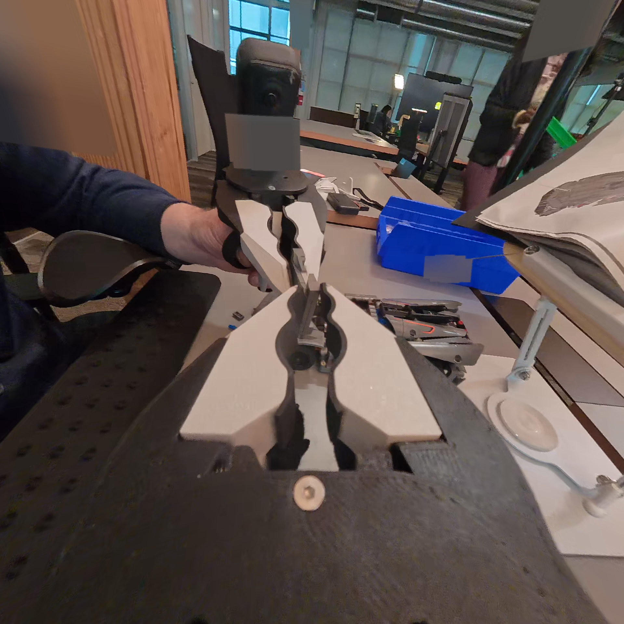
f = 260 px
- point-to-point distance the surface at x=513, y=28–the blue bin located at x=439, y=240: 7.102 m.
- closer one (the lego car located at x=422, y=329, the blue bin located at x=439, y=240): The lego car.
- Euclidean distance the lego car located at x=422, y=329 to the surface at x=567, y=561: 0.227 m.
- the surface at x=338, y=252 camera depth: 0.603 m.
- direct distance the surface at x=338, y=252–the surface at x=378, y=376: 0.548 m.
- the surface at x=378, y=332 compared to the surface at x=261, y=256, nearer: The surface at x=378, y=332.
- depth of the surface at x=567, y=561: 0.219 m.
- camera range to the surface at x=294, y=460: 0.246 m.
